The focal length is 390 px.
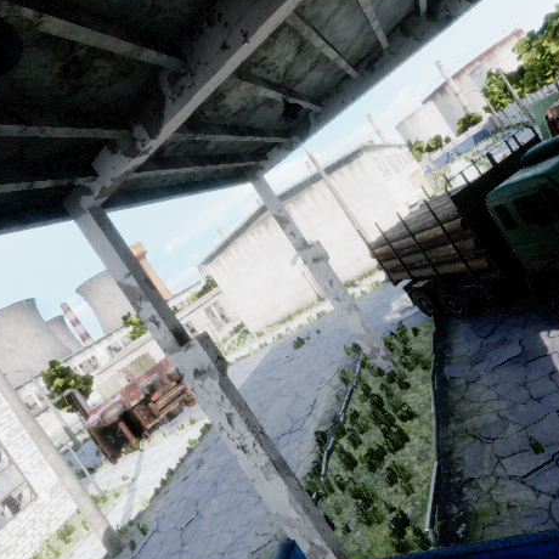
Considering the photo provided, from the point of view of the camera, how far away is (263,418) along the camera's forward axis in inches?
630

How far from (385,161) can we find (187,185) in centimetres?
2843

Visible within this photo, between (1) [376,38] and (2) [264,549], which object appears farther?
(1) [376,38]

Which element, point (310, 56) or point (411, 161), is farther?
point (411, 161)

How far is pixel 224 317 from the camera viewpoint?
67.8 m

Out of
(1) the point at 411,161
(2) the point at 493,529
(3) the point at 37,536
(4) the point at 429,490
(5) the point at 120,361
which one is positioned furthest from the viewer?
(1) the point at 411,161

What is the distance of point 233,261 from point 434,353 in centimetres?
2314

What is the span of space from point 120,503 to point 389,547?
47.2 feet

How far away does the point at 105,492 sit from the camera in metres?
20.1

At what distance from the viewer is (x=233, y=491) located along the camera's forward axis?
1210 centimetres

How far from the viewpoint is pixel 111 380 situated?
4350 cm

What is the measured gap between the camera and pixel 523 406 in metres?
7.91

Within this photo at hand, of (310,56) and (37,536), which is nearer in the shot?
(310,56)

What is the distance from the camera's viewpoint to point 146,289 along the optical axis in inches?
251

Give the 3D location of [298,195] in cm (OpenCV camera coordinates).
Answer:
(142, -647, 2919)

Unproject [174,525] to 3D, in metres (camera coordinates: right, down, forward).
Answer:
(-3.27, 7.60, 12.49)

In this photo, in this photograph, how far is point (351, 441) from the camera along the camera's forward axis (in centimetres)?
1018

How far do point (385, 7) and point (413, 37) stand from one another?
5.66 feet

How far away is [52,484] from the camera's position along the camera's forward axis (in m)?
20.2

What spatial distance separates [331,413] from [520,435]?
19.9 ft

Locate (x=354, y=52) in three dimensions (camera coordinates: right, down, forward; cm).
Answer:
(189, -575, 955)

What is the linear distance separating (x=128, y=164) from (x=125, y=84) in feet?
3.76

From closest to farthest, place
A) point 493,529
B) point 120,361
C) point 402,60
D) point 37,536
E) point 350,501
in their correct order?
point 493,529 → point 350,501 → point 402,60 → point 37,536 → point 120,361
